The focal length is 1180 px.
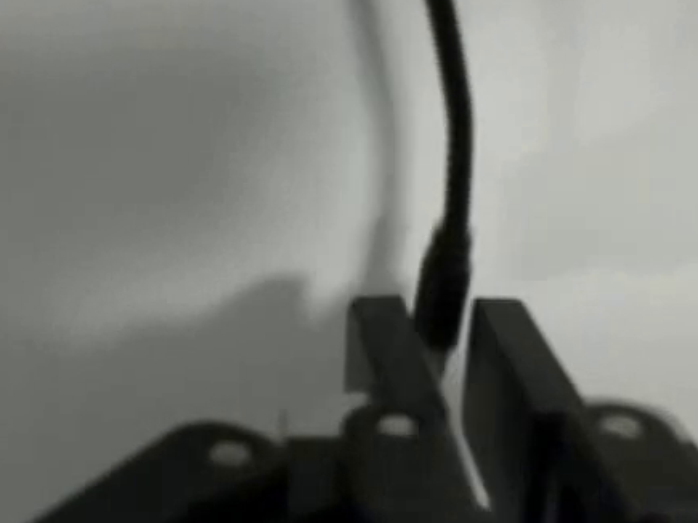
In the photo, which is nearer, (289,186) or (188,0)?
(188,0)

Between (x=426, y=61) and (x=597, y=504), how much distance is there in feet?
0.27

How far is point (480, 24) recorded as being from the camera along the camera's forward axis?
0.584 ft

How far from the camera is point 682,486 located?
120mm

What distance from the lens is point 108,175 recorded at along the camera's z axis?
181mm

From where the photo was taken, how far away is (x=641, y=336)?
218 mm

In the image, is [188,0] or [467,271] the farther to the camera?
[467,271]

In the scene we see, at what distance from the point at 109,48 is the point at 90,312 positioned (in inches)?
1.90

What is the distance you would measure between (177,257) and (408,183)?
40 millimetres

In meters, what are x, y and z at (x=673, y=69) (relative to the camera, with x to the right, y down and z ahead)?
(0.050, -0.030, 0.188)

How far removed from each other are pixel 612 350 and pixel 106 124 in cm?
10.2

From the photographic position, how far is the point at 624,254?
207mm

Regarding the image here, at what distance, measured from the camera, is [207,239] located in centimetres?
19.2

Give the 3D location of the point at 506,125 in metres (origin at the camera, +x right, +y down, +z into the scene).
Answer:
(0.025, -0.021, 0.189)

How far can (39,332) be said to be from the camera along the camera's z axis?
0.20m

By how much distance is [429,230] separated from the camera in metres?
0.20

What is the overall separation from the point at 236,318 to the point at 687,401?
3.50 inches

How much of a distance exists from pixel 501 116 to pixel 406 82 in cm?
1.7

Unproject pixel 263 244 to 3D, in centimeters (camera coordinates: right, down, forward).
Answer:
(-1.4, -0.3, 19.4)

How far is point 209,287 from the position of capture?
0.647 feet
